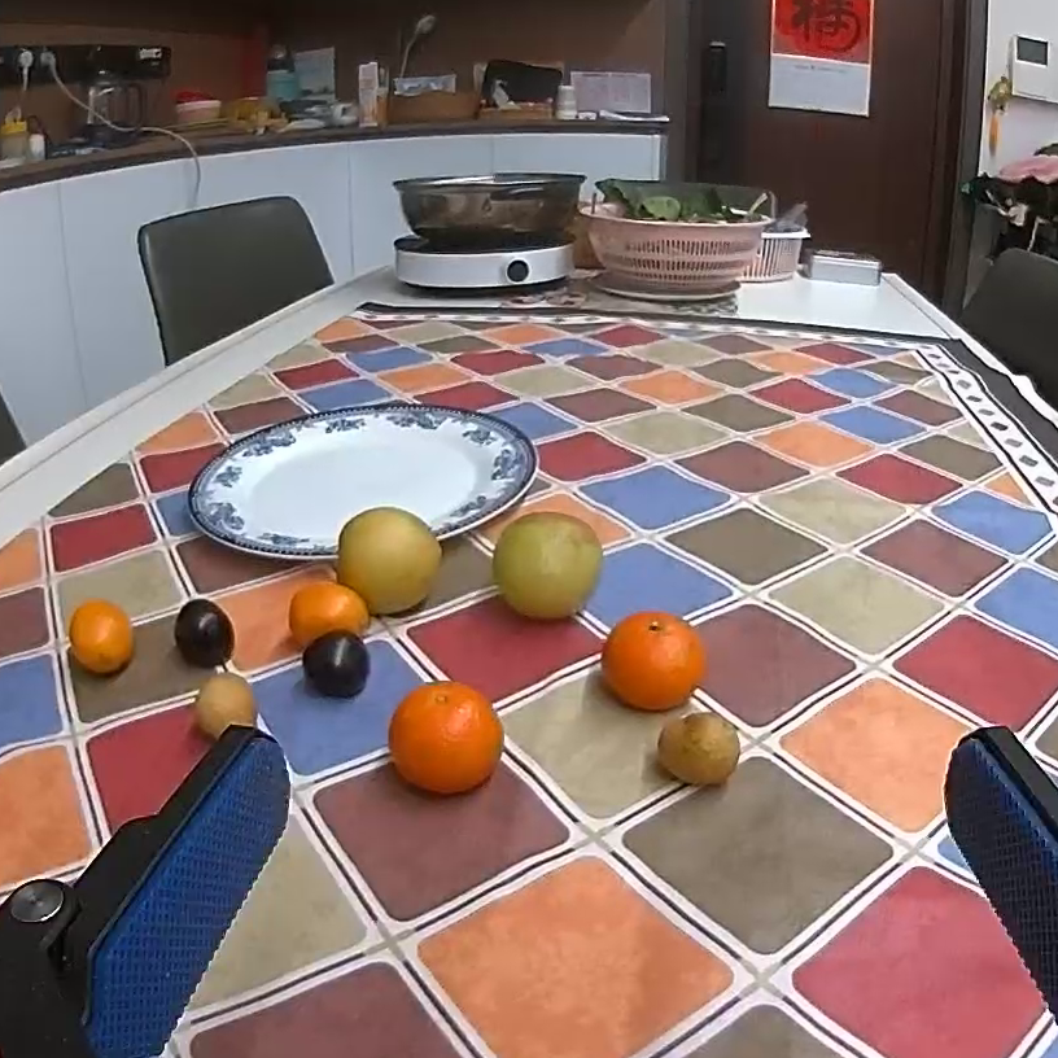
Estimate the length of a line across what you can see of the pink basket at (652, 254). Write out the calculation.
True size ≈ 20.6 cm
Edges: (592, 246), (756, 258)
Apparent size = √((756 − 592)² + (258 − 246)²) = 164 px
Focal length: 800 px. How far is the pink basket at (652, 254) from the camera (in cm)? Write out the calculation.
Depth = focal length × true size / apparent size = 800 × 20.6 / 164 = 100.5 cm
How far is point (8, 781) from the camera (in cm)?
23.4
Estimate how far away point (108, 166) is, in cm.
111.6
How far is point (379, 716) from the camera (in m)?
0.297
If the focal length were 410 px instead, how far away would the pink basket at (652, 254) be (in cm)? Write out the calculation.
Depth = focal length × true size / apparent size = 410 × 20.6 / 164 = 51.5 cm
